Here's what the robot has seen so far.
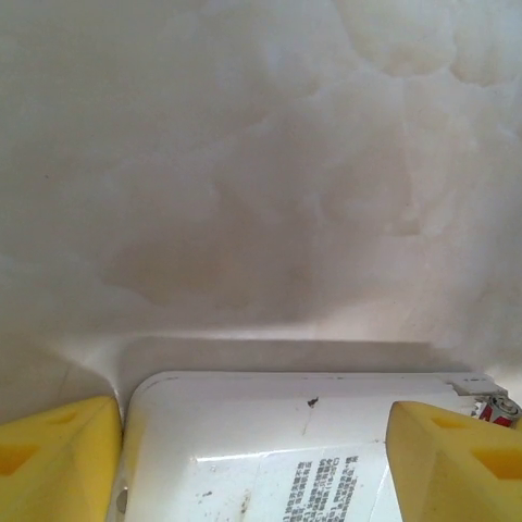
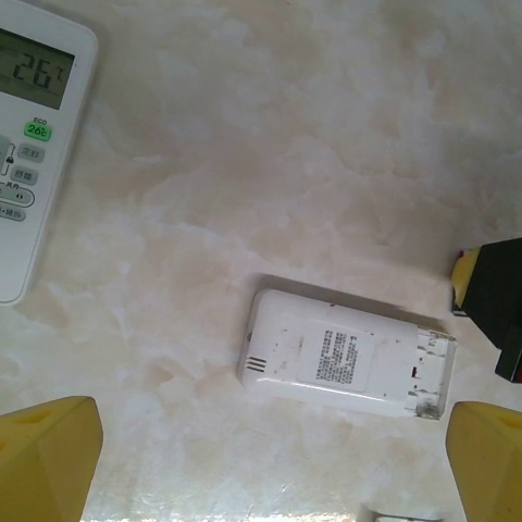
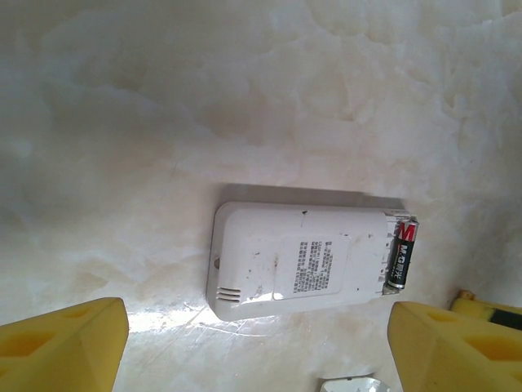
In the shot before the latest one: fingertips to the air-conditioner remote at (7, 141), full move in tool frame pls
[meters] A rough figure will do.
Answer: left 0.11, then up 0.04, then forward 0.12
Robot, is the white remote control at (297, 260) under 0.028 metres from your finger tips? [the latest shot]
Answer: no
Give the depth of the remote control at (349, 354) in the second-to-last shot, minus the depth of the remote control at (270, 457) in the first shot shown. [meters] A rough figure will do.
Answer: 0.13
